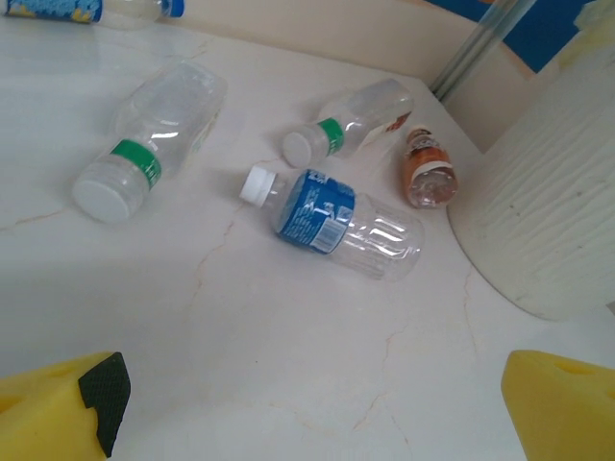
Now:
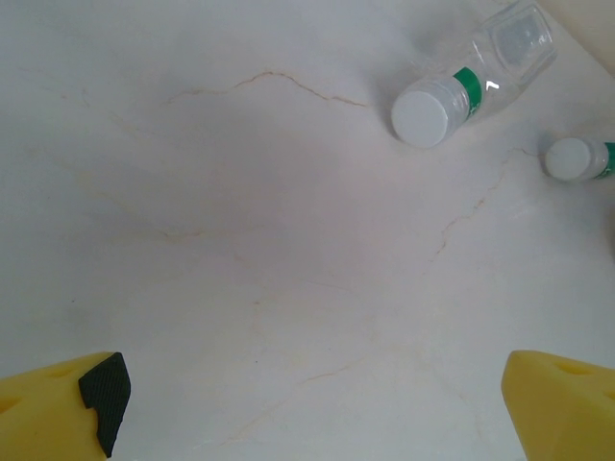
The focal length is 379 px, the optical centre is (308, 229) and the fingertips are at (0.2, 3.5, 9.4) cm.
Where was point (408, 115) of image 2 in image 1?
[93, 203]
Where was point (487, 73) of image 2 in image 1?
[151, 132]
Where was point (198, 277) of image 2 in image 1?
out of view
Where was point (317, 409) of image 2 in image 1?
out of view
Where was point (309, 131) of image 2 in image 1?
out of view
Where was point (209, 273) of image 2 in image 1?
out of view
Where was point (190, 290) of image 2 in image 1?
out of view
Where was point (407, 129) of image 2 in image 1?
[102, 213]
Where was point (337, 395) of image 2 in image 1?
out of view
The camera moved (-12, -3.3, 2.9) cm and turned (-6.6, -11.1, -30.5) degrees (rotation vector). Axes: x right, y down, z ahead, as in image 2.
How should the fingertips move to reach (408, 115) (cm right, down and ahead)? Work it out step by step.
Same point in image 1: (93, 203)
Lens distortion: small
Without the rotation = (93, 203) rotated by (6.6, 11.1, 30.5) degrees = (224, 82)
Shift in x = 224 − 408 = -184 px
Pixels from centre = 224 − 308 = -84 px
Depth = (focal length × move right − pixels from centre × move ahead) ÷ shift = (379 × (-12) − (-84) × 2.9) ÷ (-184) = (-4548 − (-243.6)) ÷ (-184) = -4304.4 ÷ (-184) = 23.4 cm
Right of the camera = (x − centre x) × depth ÷ focal length = (408 − 308) × 23.4 ÷ 379 = 6.2 cm
Down from the camera = (y − centre y) × depth ÷ focal length = (115 − 229) × 23.4 ÷ 379 = -7.0 cm
Offset = (right, down, depth) − fingertips = (6.2, -7.0, 23.4) − (0.2, 3.5, 9.4) = (6.0, -10.5, 14.0) cm
Between the fingers? no
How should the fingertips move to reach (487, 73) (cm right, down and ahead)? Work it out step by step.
Same point in image 1: (151, 132)
Lens distortion: small
Without the rotation = (151, 132) rotated by (6.6, 11.1, 30.5) degrees = (304, 43)
Shift in x = 304 − 487 = -183 px
Pixels from centre = 304 − 308 = -4 px
Depth = (focal length × move right − pixels from centre × move ahead) ÷ shift = (379 × (-12) − (-4) × 2.9) ÷ (-183) = (-4548 − (-11.6)) ÷ (-183) = -4536.4 ÷ (-183) = 24.8 cm
Right of the camera ≈ 11.9 cm
Down from the camera ≈ -10.4 cm
Offset = (right, down, depth) − fingertips = (11.9, -10.4, 24.8) − (0.2, 3.5, 9.4) = (11.7, -13.9, 15.4) cm
Between the fingers? no
